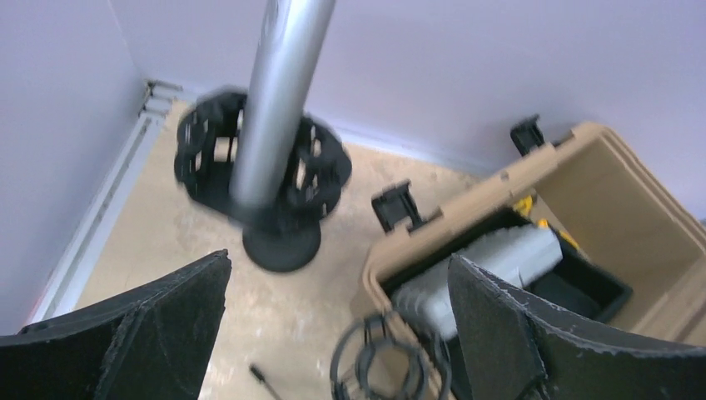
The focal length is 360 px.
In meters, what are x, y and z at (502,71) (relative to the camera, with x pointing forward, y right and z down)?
(0.476, 0.192, -0.176)

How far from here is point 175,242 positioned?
1.567ft

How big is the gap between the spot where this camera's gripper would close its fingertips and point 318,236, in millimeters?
371

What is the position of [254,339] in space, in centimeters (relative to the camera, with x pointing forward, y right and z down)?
(45.1, -13.2, 17.2)

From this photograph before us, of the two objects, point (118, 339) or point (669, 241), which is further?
point (669, 241)

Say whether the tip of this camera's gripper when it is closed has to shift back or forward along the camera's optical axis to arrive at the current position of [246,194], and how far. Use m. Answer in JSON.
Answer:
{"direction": "forward", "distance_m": 0.069}

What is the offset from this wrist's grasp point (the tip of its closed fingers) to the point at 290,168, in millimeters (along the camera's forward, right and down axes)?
(78, -35, -46)

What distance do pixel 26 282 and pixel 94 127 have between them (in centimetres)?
21.2

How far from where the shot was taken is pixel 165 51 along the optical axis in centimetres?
52.8

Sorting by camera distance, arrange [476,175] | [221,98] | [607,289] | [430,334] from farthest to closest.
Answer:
[476,175]
[607,289]
[430,334]
[221,98]

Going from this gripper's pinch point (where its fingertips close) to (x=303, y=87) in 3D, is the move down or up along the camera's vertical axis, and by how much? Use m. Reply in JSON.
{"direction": "up", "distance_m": 0.089}

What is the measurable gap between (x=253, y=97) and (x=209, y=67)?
1.367ft

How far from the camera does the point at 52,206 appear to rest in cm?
43.7

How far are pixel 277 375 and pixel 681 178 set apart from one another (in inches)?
28.85

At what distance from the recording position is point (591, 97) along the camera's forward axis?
0.492 metres

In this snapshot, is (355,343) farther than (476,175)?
No

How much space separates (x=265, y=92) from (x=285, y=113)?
0.60 inches

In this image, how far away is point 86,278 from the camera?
1.437 feet

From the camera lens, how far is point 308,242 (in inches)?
19.87

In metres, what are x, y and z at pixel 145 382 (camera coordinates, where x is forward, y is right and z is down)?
(0.088, -0.053, 0.044)

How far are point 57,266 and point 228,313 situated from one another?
22.1cm

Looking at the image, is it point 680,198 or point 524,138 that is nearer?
point 524,138

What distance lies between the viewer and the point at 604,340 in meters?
0.067

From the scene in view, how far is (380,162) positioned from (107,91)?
415 mm

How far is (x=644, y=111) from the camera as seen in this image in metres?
0.500

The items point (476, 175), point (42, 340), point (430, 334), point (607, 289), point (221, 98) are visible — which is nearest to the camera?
point (42, 340)

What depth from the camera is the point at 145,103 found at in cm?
57.8
